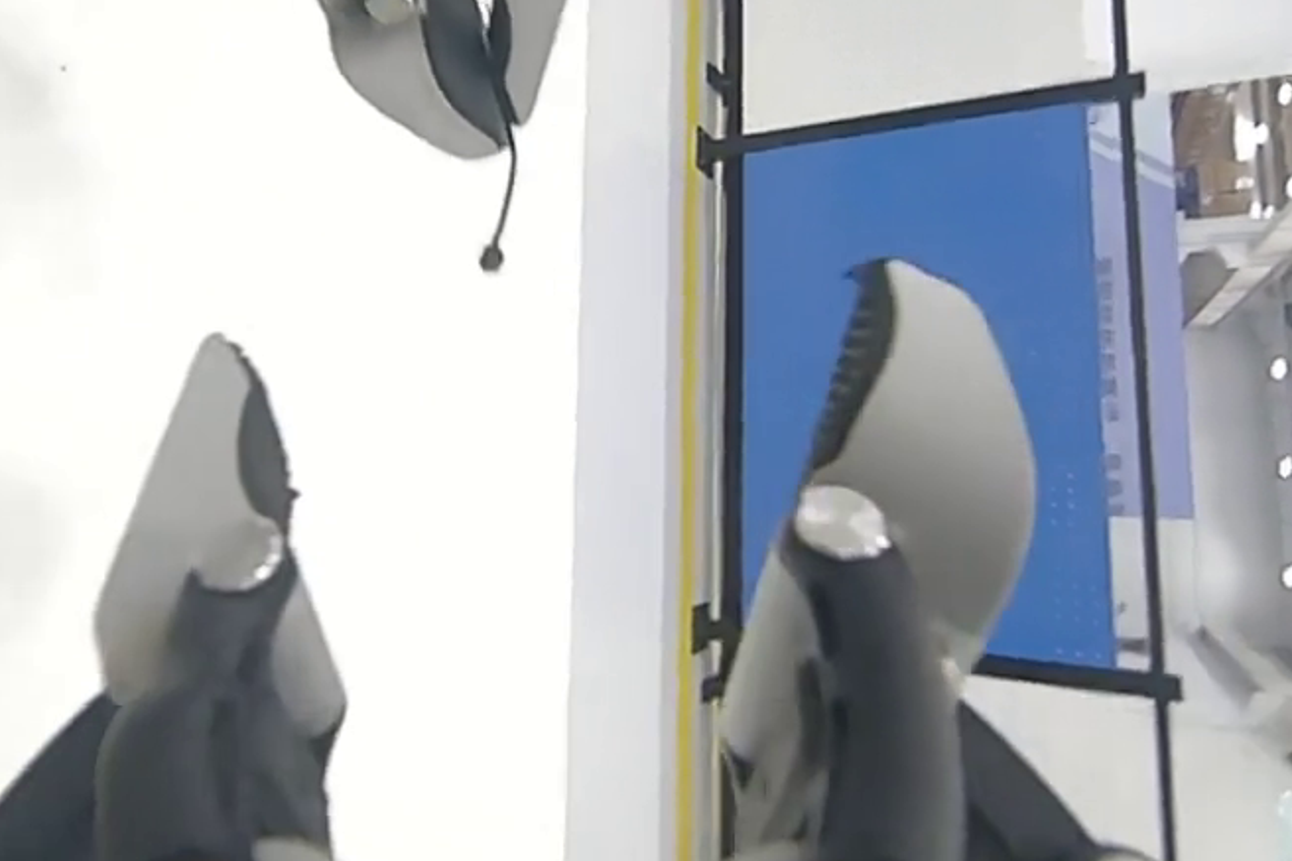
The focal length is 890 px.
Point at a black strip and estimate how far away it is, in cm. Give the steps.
Location: (1109, 89)
Endpoints: (720, 149), (1145, 84)
Size in pixels = sqrt((1145 - 720)**2 + (149 - 84)**2) = 430 px
Actual size ~ 77.4 cm
Distance = focal length * actual size / size in pixels = 890 * 77.4 / 430 = 160.2 cm
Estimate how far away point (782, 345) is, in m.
1.781
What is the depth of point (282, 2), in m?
0.364
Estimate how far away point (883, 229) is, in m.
1.701
